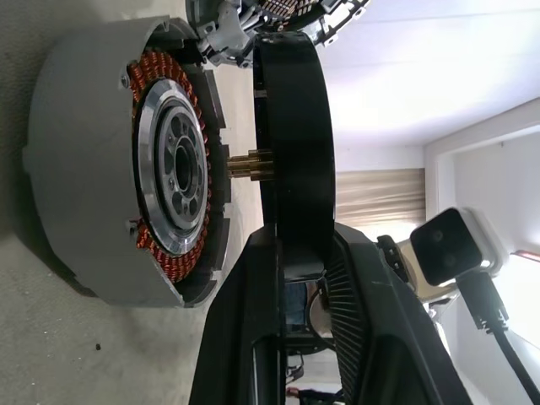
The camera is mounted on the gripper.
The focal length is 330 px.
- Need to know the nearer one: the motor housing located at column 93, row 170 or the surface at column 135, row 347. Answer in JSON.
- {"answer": "motor housing located at column 93, row 170"}
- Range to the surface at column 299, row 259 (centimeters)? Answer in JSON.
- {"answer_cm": 9}
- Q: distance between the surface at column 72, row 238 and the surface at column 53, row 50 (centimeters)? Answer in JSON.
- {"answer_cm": 5}
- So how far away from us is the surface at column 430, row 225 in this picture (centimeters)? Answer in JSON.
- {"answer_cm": 22}
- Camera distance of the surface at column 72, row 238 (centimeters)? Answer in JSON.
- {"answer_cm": 8}
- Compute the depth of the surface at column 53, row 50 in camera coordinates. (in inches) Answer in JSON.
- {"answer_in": 3}
